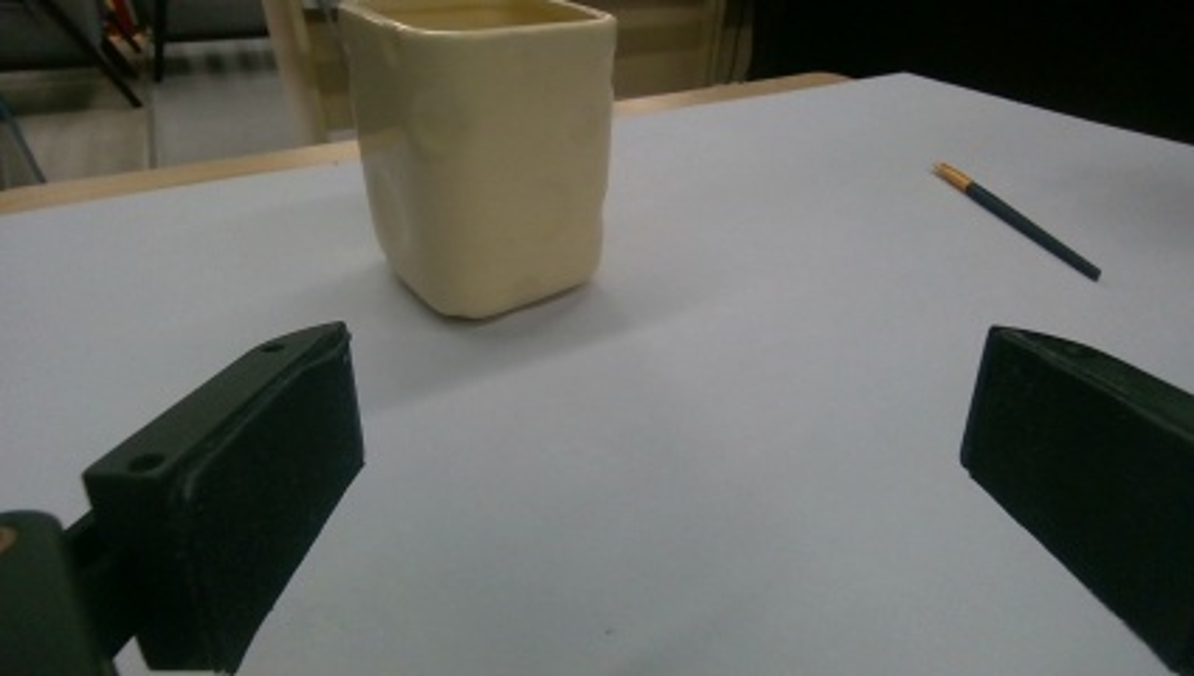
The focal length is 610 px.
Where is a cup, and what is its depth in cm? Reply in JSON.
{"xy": [480, 74], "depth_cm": 19.1}
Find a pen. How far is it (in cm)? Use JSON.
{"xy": [941, 170], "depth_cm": 41.3}
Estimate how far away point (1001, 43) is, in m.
1.038
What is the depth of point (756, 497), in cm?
18.9
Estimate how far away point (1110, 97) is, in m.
0.913
